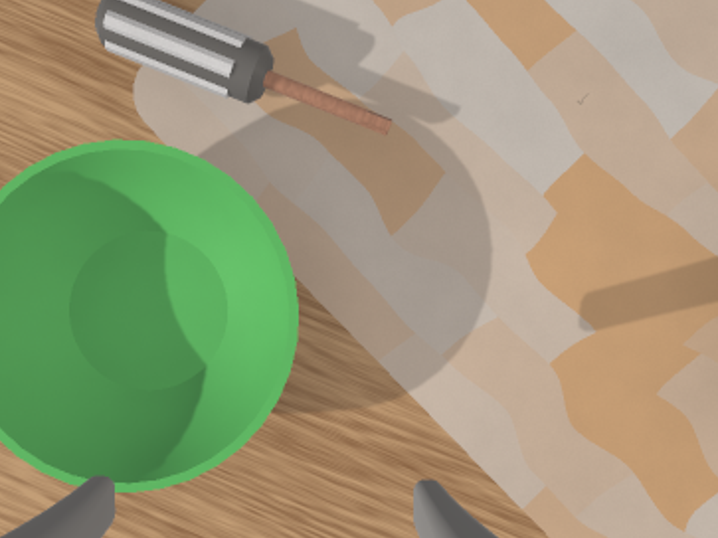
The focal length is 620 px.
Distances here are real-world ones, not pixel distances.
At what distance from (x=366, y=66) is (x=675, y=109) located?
0.371 ft

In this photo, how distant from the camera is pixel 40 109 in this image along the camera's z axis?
0.220m

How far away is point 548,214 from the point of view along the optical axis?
23.5 cm

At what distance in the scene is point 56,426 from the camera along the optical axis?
0.649ft

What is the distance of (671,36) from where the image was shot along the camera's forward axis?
239 millimetres

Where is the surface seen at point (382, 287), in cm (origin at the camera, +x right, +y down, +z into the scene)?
(0.8, 0.7, 22.9)

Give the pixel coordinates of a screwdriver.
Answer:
[208,54]

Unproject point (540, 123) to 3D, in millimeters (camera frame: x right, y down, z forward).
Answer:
(65, -53, 235)

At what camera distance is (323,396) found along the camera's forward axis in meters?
0.227

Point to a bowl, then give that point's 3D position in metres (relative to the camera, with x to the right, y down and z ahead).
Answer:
(123, 315), at (-0.086, 0.017, 0.217)

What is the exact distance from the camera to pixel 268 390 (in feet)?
0.635

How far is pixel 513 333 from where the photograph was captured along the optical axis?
23.3 centimetres

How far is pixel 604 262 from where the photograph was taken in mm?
236
